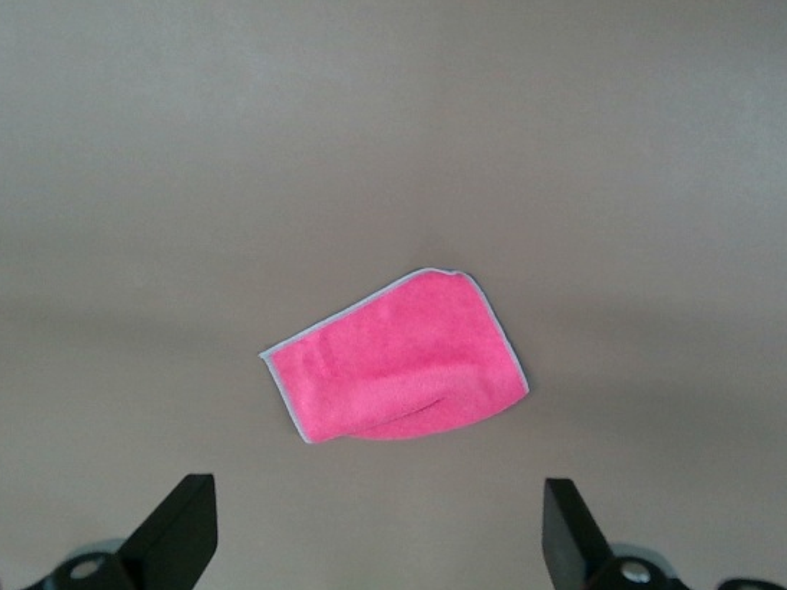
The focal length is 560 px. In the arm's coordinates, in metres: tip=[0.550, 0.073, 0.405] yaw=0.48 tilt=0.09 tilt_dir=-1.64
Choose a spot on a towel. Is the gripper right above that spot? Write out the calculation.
Towel: at (416, 360)
Going straight down, the gripper lands at: (426, 268)
Offset right in the picture ≈ -0.012 m
Offset up in the picture ≈ -0.096 m
Picture right, in the arm's axes = (cos(yaw), sin(yaw)) = (cos(0.48), sin(0.48)) = (0.887, 0.462)
Picture up, in the arm's axes = (-sin(yaw), cos(yaw)) = (-0.462, 0.887)
Move = offset right × picture right + offset up × picture up = -0.012 × (0.887, 0.462) + (-0.096) × (-0.462, 0.887) = (0.034, -0.091) m
Goal = tip + move = (0.550, 0.073) + (0.034, -0.091) = (0.584, -0.018) m
Distance to move = √(0.034² + (-0.091)²) = 0.097 m
Lined up (within 0.02 m)? 0.097 ≥ 0.02, so no
